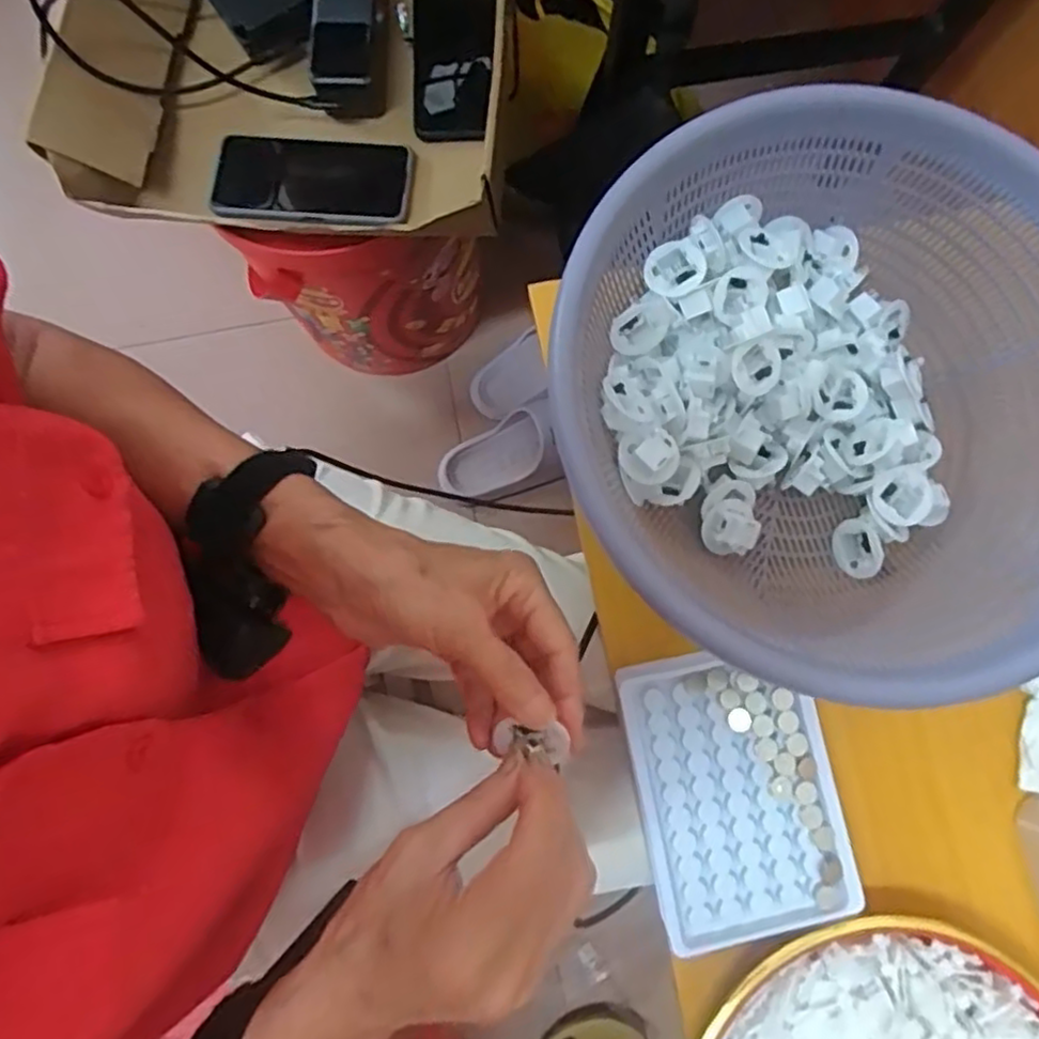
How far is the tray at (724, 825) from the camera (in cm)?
36.5
